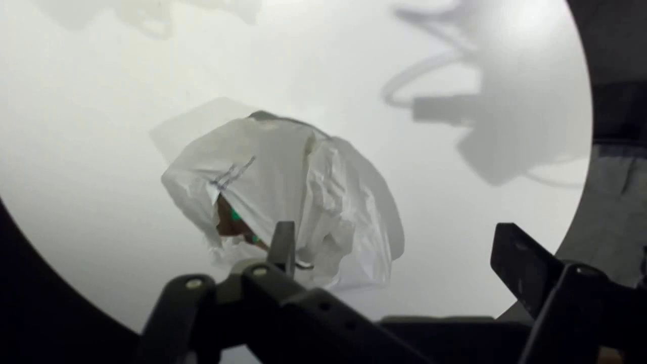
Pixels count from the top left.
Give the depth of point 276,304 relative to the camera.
9.7 centimeters
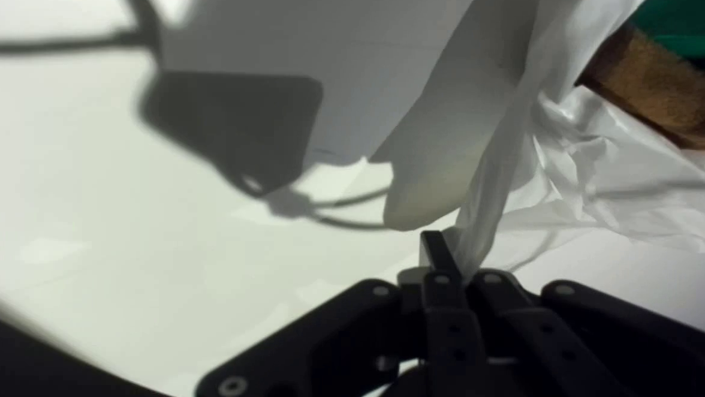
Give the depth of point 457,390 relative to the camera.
7.6 centimeters
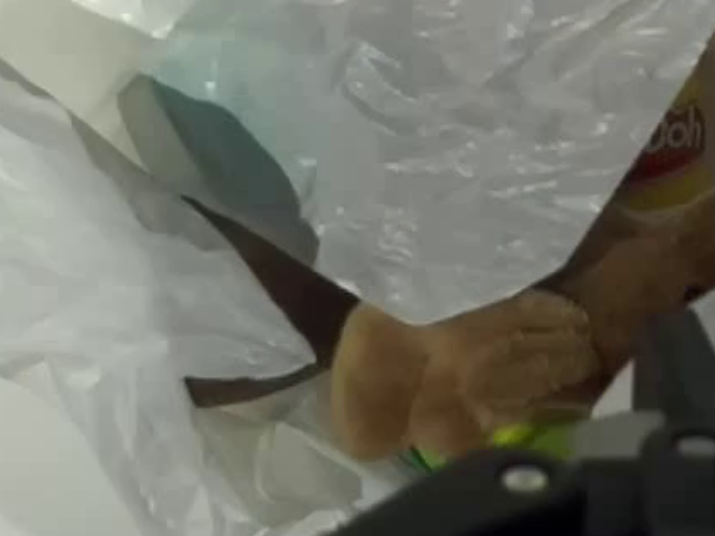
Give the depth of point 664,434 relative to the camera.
13.1 centimeters
